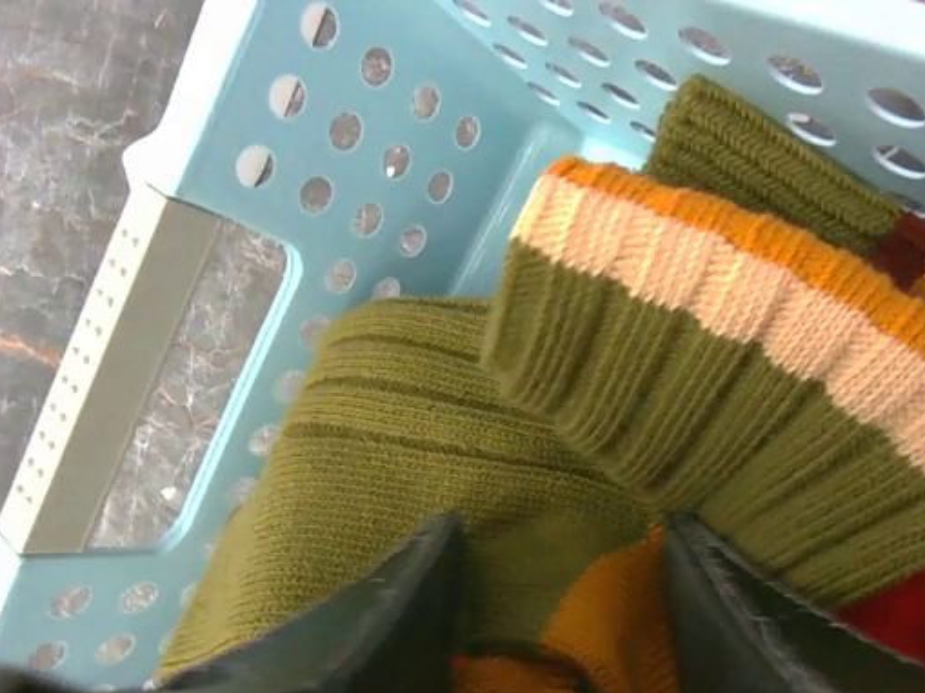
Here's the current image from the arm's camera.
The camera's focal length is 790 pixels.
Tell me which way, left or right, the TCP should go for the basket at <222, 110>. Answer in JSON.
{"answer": "left"}

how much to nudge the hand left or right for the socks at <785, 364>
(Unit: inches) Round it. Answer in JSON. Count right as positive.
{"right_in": 1}

